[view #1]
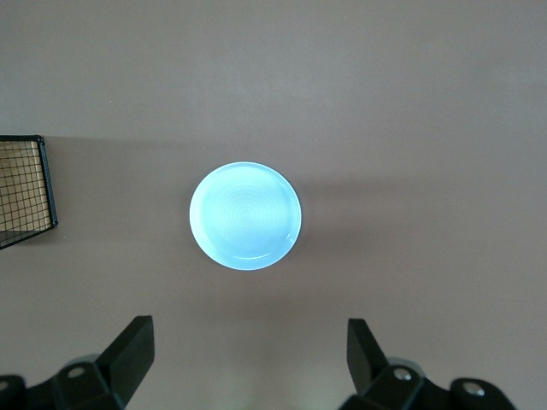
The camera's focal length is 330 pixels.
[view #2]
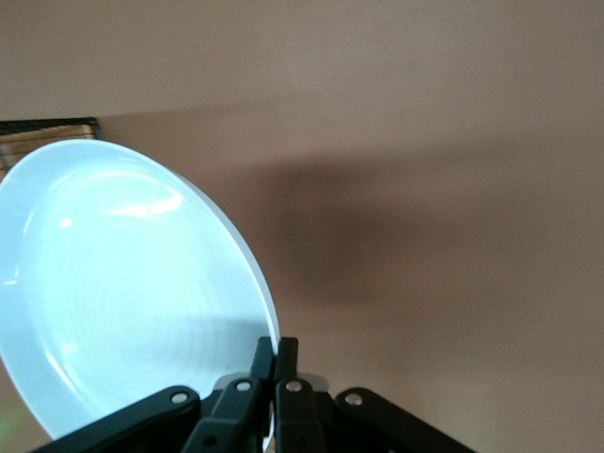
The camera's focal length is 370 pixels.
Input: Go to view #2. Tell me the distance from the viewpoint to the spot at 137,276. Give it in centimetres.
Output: About 18 centimetres
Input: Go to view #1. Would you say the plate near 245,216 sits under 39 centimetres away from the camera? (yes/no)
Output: No
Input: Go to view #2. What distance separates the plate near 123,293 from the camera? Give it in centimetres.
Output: About 18 centimetres
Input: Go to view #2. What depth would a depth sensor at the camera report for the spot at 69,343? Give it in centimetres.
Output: About 20 centimetres
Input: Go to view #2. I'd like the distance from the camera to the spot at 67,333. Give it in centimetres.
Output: About 20 centimetres
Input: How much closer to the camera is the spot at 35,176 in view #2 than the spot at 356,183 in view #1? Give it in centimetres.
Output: 39 centimetres
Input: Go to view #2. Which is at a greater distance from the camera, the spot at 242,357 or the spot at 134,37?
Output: The spot at 134,37
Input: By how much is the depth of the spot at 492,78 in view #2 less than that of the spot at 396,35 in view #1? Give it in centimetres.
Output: 11 centimetres
